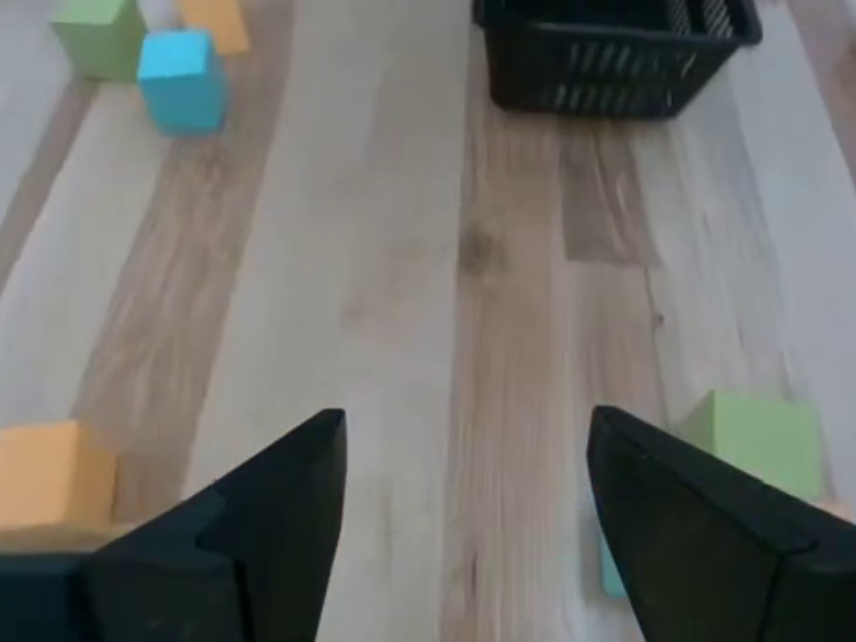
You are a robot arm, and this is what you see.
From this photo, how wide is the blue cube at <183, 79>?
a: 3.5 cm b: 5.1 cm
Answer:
a
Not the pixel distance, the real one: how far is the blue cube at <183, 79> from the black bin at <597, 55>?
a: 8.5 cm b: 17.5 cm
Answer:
b
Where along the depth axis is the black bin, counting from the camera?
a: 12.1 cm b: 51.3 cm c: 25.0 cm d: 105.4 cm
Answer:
c
